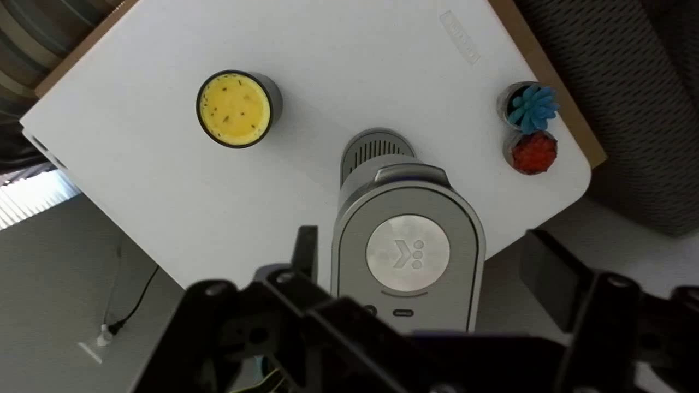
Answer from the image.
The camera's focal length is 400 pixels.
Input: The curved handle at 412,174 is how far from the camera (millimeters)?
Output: I'd estimate 315 mm.
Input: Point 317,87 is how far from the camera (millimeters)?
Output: I'd estimate 557 mm.
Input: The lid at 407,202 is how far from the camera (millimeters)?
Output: I'd estimate 294 mm.
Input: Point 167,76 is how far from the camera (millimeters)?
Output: I'd estimate 553 mm.
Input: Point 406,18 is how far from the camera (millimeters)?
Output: I'd estimate 531 mm.
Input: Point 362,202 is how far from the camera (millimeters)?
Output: I'd estimate 300 mm.
